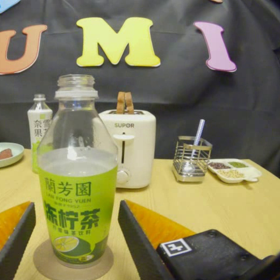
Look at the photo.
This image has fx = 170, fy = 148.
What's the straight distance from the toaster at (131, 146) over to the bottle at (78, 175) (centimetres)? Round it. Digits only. 24
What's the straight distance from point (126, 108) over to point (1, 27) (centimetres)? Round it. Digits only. 79
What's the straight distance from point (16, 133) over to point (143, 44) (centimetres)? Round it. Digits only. 67
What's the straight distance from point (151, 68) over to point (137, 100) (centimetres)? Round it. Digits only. 15
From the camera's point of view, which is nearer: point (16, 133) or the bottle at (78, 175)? bottle at (78, 175)
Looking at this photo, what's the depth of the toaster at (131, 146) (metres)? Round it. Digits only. 0.35
